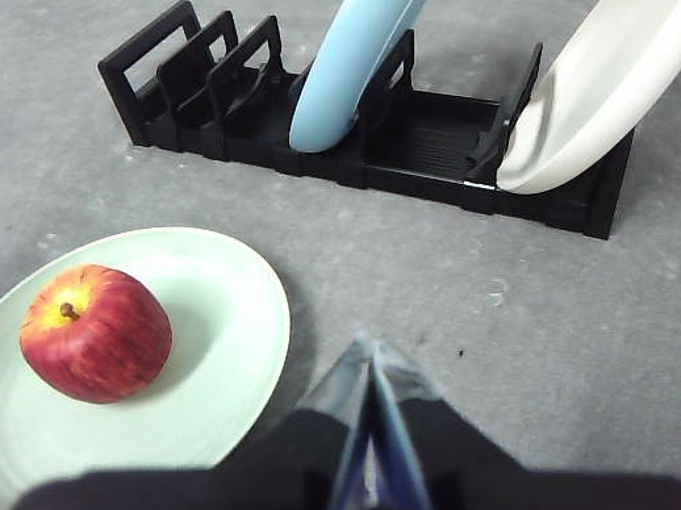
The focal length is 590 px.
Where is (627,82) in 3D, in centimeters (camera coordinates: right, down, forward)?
(13.6, -8.2, 27.4)

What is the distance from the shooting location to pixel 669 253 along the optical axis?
0.370 m

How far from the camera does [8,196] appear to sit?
504mm

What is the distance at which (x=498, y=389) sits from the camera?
0.325 metres

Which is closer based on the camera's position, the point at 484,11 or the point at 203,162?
the point at 203,162

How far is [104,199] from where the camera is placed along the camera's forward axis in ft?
1.591

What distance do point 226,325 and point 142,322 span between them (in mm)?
66

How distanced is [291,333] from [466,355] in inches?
4.26

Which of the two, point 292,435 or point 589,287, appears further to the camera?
point 589,287

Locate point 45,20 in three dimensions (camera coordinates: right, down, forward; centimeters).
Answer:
(-35.8, -28.6, 73.7)

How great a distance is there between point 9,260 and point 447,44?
0.430 metres

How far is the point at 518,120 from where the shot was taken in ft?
1.491

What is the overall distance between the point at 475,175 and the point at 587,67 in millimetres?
124

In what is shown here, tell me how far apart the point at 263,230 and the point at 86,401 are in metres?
0.165

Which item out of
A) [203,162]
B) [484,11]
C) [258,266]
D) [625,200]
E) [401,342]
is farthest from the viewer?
[484,11]

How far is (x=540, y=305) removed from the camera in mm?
358

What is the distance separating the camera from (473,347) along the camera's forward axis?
0.345 m

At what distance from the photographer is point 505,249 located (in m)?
0.393

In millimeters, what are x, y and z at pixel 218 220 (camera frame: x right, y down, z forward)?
(-91, -26, 452)

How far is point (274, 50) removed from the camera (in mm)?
523

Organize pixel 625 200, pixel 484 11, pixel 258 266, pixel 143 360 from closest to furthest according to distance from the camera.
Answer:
pixel 143 360 < pixel 258 266 < pixel 625 200 < pixel 484 11

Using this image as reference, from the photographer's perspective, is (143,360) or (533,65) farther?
(533,65)

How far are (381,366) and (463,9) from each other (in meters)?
0.597
